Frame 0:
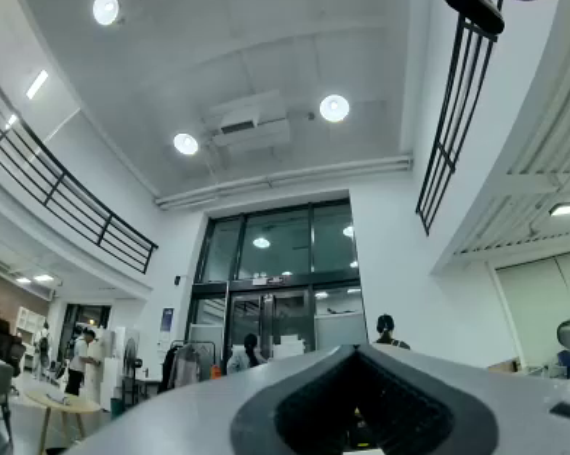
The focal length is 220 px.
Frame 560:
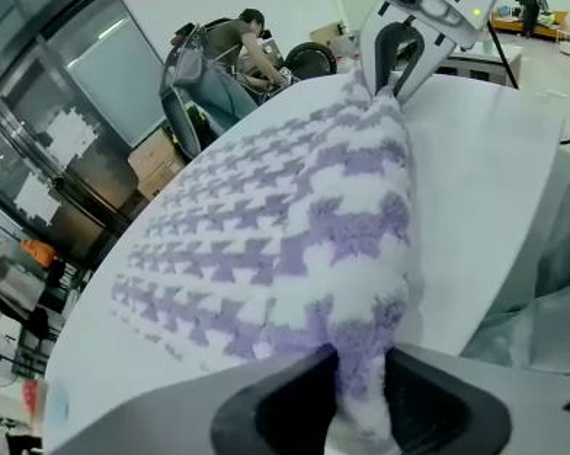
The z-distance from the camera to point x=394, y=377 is 7.3 cm.
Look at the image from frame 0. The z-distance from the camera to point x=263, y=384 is 7.6 cm.
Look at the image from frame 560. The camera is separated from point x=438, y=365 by 5.9 cm.
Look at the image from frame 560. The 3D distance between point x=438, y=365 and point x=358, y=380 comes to 3.9 cm.
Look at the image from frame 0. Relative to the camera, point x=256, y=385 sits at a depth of 7.6 cm.
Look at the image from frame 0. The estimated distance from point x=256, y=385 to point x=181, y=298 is 559.8 cm.
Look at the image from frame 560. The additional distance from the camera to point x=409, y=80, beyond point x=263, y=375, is 11.5 cm.
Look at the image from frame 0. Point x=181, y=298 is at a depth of 492.8 cm.
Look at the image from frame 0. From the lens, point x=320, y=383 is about 7.8 cm away.
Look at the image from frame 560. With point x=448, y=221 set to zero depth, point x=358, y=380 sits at -3.7 cm.
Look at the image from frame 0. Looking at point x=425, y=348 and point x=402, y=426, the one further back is point x=425, y=348.
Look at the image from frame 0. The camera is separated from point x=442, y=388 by 5.0 cm.
